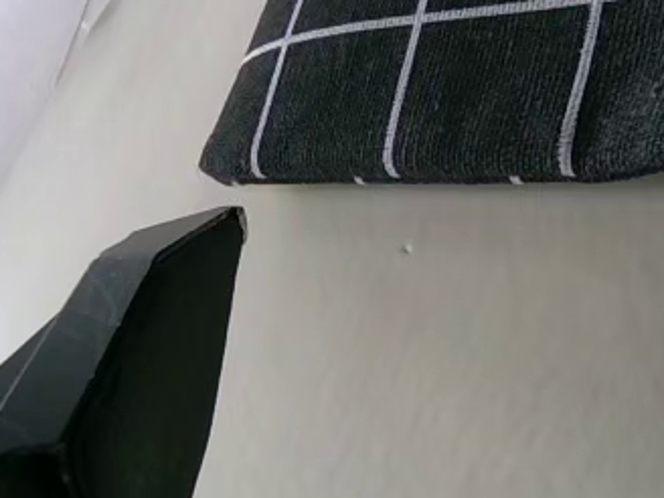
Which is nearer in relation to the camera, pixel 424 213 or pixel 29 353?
pixel 29 353

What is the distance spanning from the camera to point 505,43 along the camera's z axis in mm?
127

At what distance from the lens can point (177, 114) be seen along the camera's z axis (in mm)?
201

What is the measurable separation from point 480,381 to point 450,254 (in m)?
0.023

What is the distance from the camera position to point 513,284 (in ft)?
0.405

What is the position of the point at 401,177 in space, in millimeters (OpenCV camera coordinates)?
(12, -13, 140)

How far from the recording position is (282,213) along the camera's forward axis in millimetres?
164

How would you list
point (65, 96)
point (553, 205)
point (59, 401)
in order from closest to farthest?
point (59, 401) → point (553, 205) → point (65, 96)

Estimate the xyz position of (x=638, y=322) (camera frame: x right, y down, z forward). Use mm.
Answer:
(43, 10, 107)

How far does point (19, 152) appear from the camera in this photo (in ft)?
0.842

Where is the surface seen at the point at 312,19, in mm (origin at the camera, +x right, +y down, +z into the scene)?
(-4, -47, 161)

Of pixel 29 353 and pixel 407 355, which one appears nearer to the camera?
pixel 29 353

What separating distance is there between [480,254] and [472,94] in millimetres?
27

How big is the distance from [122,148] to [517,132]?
0.123 meters

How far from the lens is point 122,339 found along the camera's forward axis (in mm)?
70

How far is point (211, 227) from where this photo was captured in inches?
3.68

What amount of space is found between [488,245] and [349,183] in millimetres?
34

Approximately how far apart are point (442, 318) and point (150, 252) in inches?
2.44

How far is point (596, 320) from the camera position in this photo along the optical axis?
4.41 inches

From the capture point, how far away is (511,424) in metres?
0.117

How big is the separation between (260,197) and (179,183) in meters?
0.028

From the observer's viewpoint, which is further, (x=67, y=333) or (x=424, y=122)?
(x=424, y=122)

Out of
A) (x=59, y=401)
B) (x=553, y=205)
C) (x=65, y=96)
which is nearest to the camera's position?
(x=59, y=401)
